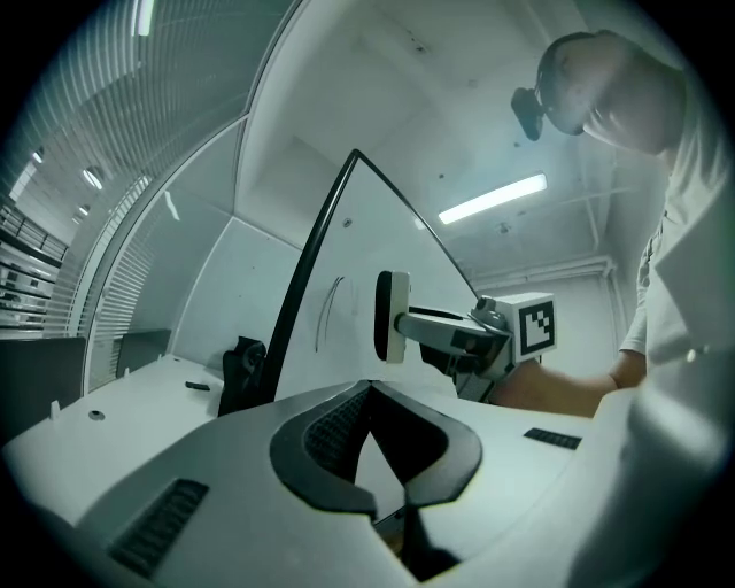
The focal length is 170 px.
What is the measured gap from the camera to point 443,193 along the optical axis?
7.478ft

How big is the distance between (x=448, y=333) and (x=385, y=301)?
0.079m

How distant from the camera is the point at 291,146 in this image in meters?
1.925

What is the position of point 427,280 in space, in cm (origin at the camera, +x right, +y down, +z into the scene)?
(17.3, -4.0, 48.3)

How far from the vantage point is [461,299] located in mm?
683

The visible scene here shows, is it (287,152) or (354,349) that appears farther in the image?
(287,152)

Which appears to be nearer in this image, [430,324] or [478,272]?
[430,324]

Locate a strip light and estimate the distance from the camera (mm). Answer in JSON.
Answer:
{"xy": [492, 198], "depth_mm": 1379}

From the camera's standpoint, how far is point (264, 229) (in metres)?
1.837

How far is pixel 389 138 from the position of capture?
1.756 meters

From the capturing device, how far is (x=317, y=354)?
0.233m

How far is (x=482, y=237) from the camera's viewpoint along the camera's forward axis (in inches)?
85.46

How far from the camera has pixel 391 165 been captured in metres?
2.127

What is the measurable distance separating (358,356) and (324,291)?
0.124 m

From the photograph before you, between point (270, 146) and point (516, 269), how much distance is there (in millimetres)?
3818

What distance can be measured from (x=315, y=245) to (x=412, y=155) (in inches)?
99.10

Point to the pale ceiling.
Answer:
(459, 92)

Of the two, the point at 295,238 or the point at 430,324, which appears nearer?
the point at 430,324

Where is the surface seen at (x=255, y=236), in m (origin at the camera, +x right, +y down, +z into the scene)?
(-1.344, -0.705, 1.812)
